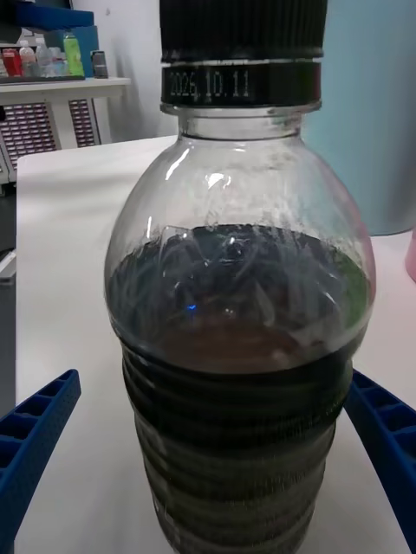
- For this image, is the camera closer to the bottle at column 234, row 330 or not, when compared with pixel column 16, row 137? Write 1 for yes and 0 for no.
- 1
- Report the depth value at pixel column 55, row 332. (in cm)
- It's 25.6 centimeters away.
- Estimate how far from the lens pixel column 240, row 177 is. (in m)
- About 0.067 meters.
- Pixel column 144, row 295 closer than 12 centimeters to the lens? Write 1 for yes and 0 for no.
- 1
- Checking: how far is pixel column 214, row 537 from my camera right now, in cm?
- I'd estimate 10.6 centimeters.
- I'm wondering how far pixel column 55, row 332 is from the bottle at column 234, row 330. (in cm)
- They're about 22.6 centimeters apart.
